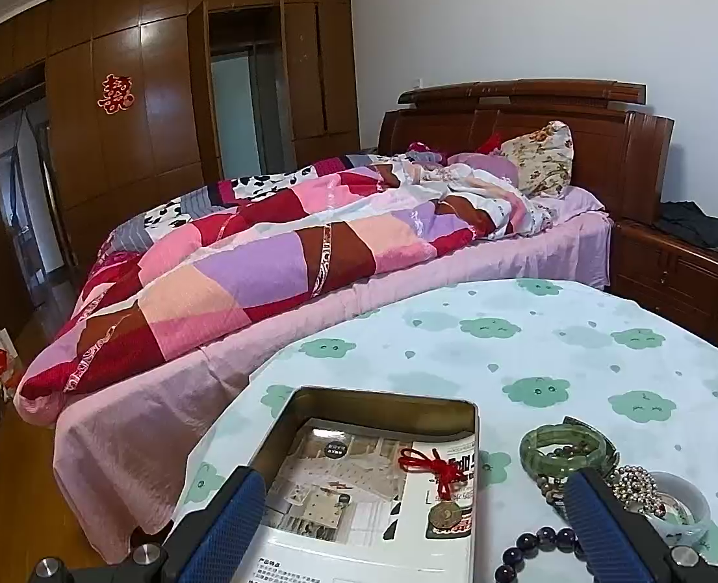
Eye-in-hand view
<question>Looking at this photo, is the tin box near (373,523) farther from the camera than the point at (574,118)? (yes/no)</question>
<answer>No.</answer>
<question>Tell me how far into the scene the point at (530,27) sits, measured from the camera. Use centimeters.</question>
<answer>169.1 centimeters.</answer>
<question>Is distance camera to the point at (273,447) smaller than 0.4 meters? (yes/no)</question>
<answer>Yes.</answer>
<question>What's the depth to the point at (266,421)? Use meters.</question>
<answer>0.340 meters.</answer>
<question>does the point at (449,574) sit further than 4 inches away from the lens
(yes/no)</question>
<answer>Yes.</answer>
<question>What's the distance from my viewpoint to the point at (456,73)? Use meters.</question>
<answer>2.283 meters.</answer>
